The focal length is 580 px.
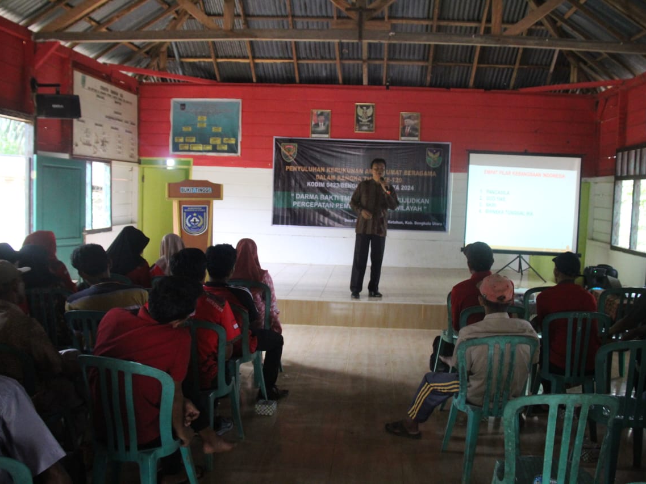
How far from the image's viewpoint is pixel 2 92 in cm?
613

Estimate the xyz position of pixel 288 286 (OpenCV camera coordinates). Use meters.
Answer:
(-0.41, 0.52, 6.86)

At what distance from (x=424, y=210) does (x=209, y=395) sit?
666 cm

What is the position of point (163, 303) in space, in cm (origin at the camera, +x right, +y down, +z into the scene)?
(-55, 21, 203)

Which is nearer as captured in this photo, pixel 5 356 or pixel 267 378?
pixel 5 356

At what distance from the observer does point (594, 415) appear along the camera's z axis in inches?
101

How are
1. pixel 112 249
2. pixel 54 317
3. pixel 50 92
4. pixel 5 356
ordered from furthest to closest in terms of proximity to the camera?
1. pixel 50 92
2. pixel 112 249
3. pixel 54 317
4. pixel 5 356

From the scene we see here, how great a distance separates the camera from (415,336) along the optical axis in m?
5.53

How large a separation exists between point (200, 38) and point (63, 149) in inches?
89.7

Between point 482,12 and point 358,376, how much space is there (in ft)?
19.3

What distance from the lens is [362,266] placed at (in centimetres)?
611

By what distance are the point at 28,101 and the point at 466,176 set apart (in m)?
6.01

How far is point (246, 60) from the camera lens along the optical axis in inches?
344

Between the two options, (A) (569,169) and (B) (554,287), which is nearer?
(B) (554,287)

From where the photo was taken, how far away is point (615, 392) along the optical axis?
12.8 feet

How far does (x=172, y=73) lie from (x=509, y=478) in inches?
331

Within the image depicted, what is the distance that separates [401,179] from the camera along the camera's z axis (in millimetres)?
8885

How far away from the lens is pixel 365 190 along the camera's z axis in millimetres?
6082

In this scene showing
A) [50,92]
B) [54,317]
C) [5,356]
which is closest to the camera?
[5,356]

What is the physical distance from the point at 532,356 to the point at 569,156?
6.04 metres

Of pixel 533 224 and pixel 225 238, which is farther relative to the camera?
pixel 225 238

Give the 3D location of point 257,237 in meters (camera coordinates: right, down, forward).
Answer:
(-1.04, -0.07, 9.21)

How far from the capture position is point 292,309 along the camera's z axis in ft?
19.3
